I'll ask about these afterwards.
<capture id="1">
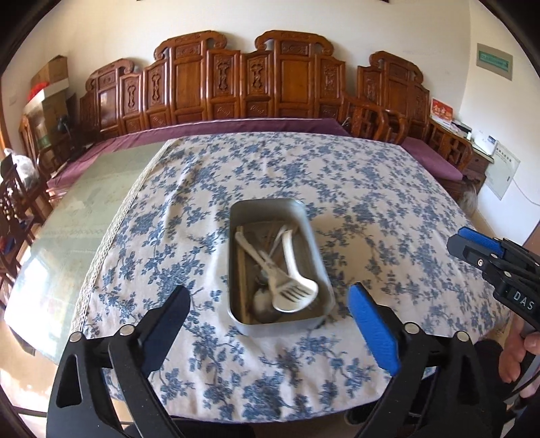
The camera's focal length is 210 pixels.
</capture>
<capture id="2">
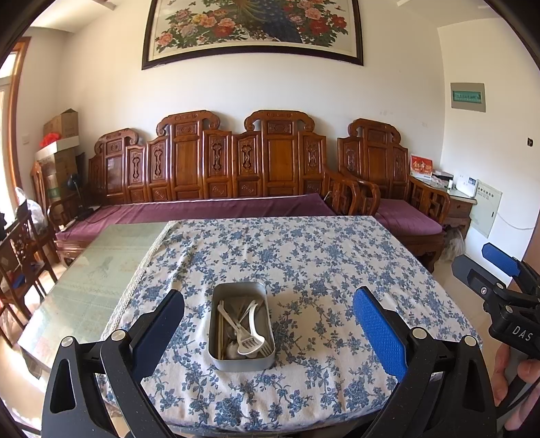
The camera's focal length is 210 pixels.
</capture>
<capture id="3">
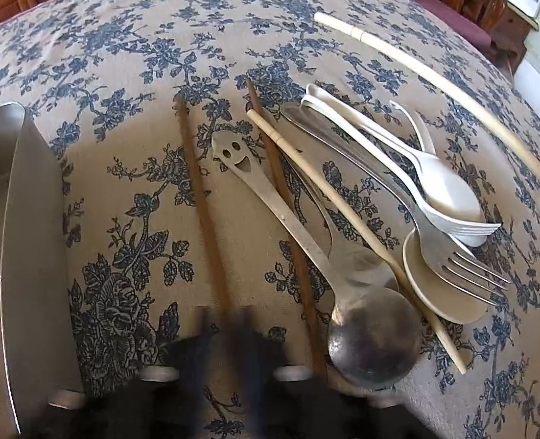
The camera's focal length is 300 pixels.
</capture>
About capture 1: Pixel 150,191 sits 45 centimeters from the camera.
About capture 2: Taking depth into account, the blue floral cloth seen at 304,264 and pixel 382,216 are 82 centimeters apart.
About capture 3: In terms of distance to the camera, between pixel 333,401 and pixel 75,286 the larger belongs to pixel 75,286.
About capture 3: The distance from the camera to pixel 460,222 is 13 centimeters.
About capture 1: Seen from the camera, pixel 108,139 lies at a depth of 115 centimeters.
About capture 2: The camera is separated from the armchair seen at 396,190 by 160 centimeters.
